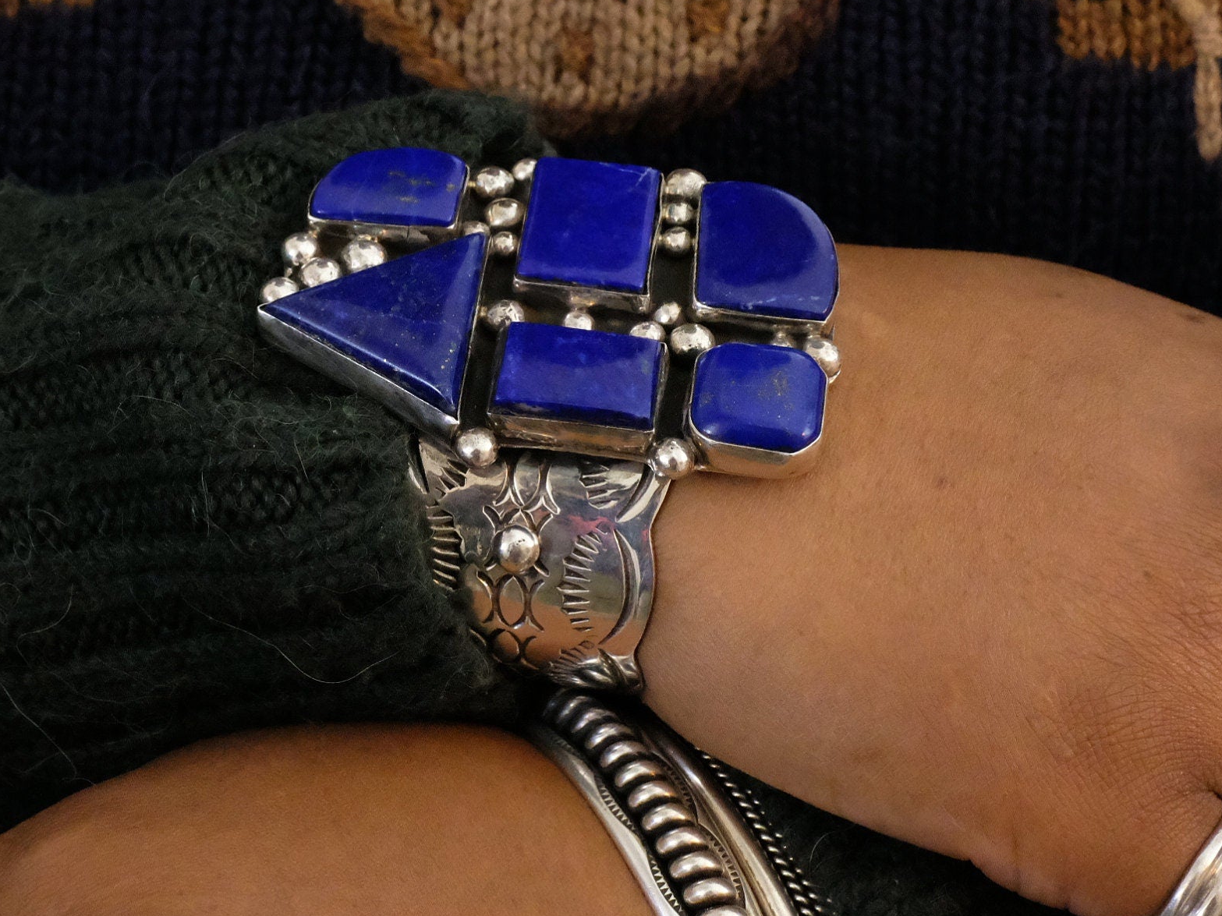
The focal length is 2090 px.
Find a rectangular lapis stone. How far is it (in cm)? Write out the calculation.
Position in the image: (578, 376)
Endpoints: (501, 369), (660, 383)
Size in pixels = √((660 − 501)² + (383 − 369)²) = 160 px
Actual size ≈ 1.9 cm
Depth = focal length × actual size / size in pixels = 2090 × 1.9 / 160 = 24.8 cm
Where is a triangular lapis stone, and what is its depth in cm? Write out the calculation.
Position in the image: (393, 323)
Endpoints: (274, 332), (472, 311)
Size in pixels = √((472 − 274)² + (332 − 311)²) = 199 px
Actual size ≈ 2.5 cm
Depth = focal length × actual size / size in pixels = 2090 × 2.5 / 199 = 26.3 cm
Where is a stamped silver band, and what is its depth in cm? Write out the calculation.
Position in the image: (547, 557)
Endpoints: (428, 440), (643, 685)
Size in pixels = √((643 − 428)² + (685 − 440)²) = 326 px
Actual size ≈ 4.0 cm
Depth = focal length × actual size / size in pixels = 2090 × 4.0 / 326 = 25.6 cm
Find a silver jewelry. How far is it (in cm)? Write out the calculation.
Position in the image: (566, 306)
Endpoints: (285, 264), (837, 353)
Size in pixels = √((837 − 285)² + (353 − 264)²) = 559 px
Actual size ≈ 7.0 cm
Depth = focal length × actual size / size in pixels = 2090 × 7.0 / 559 = 26.2 cm
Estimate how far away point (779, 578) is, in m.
0.26
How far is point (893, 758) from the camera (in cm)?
25.3
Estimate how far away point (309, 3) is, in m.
0.33
